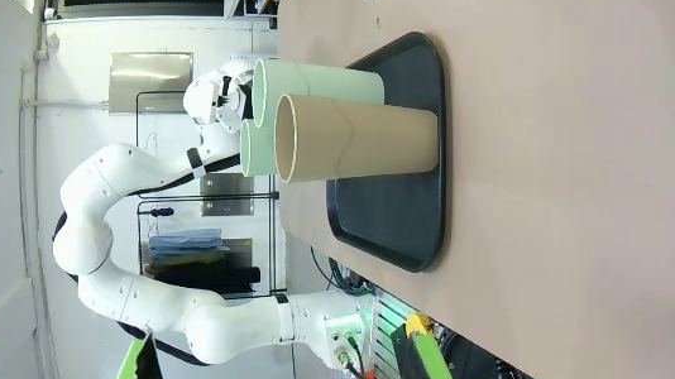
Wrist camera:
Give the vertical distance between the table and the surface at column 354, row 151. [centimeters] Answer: 10.3
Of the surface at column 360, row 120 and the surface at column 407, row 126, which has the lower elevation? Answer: surface at column 407, row 126
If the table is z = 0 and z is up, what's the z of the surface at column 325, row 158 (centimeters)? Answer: 13.1
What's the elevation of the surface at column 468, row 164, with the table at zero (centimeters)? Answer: 0.0
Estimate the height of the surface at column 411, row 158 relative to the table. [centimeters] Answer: 3.8
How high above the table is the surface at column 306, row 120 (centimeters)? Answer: 15.0
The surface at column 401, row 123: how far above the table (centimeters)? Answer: 5.0
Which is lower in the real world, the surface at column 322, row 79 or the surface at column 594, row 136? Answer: surface at column 594, row 136
